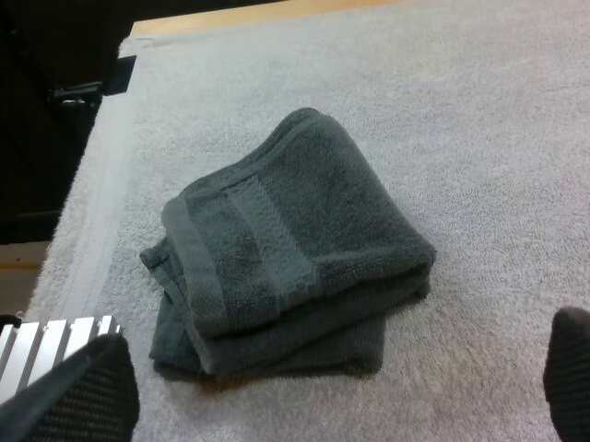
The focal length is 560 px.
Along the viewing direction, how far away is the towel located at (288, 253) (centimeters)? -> roughly 32.9 cm
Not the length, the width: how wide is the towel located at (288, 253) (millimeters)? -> roughly 170 mm
